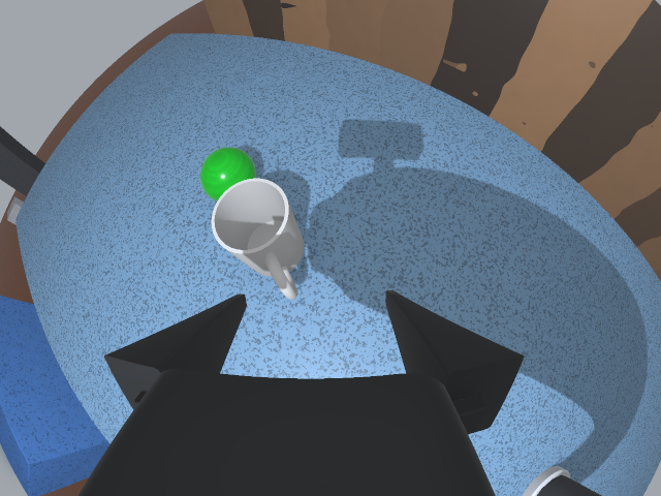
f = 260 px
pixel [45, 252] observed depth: 303 millimeters.
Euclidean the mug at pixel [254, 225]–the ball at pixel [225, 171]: 69 millimeters.
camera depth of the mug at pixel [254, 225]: 281 millimeters.
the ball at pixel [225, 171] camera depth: 247 millimeters.
